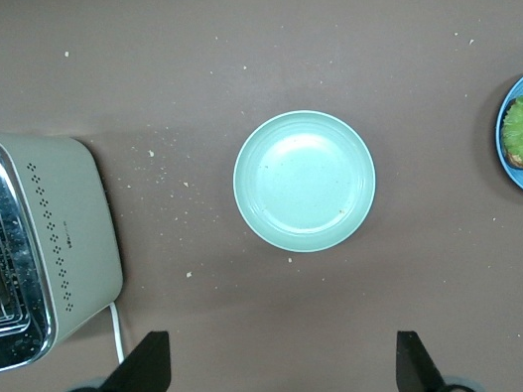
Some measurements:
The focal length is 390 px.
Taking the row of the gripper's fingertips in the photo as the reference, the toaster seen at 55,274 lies above it.
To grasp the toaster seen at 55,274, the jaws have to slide left.
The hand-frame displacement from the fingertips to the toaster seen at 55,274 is 259 mm left, 44 mm down and 237 mm forward.
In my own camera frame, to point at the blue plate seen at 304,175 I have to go up.
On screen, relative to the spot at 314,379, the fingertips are higher.
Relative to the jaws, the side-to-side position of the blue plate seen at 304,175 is 3 mm right.
